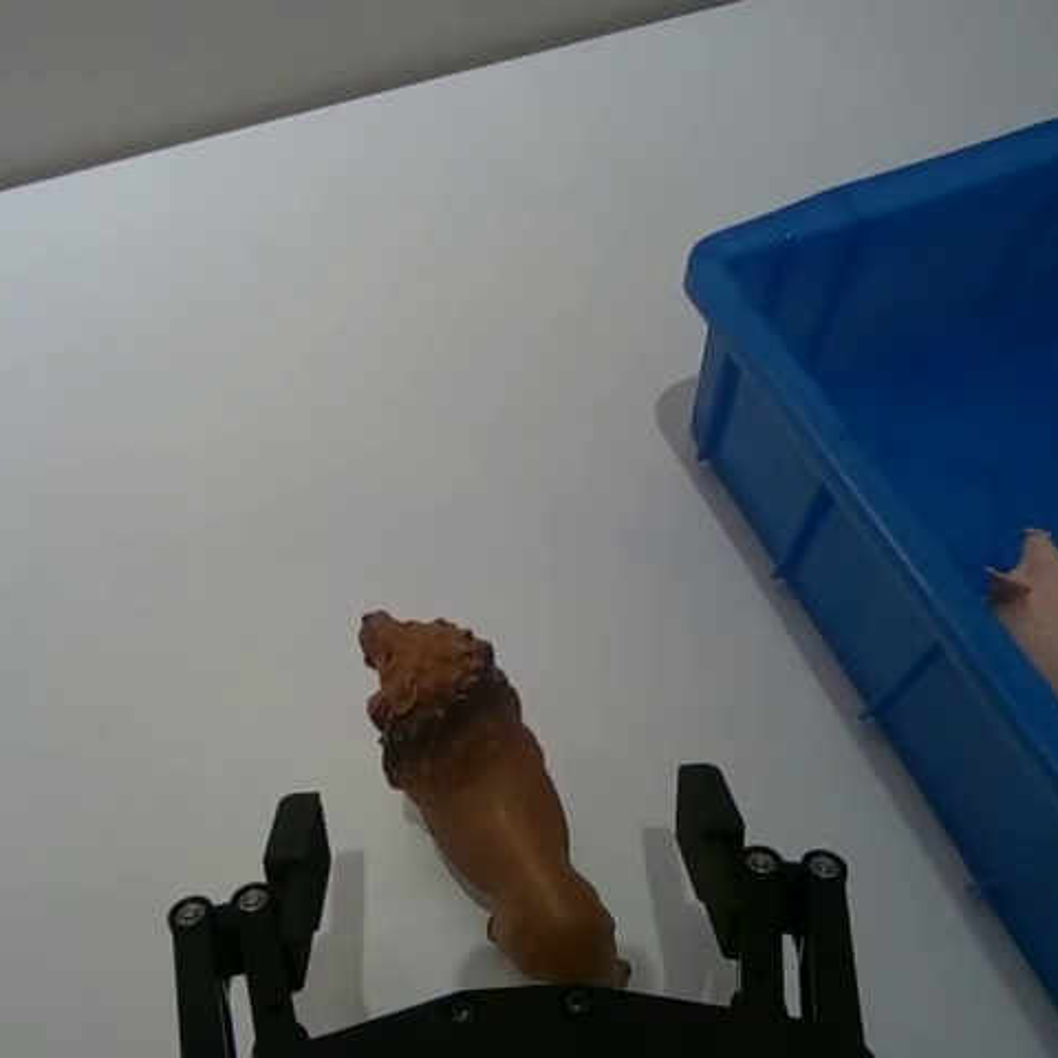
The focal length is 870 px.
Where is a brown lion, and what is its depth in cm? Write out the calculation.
Position in the image: (461, 754)
Endpoints: (430, 828), (548, 777)
Apparent size = sqrt((548 - 430)^2 + (828 - 777)^2) = 129 px
Actual size ≈ 2.6 cm
Distance = focal length * actual size / apparent size = 870 * 2.6 / 129 = 17.5 cm
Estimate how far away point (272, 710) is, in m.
0.24
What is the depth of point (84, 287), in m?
0.32
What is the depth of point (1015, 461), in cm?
26.6
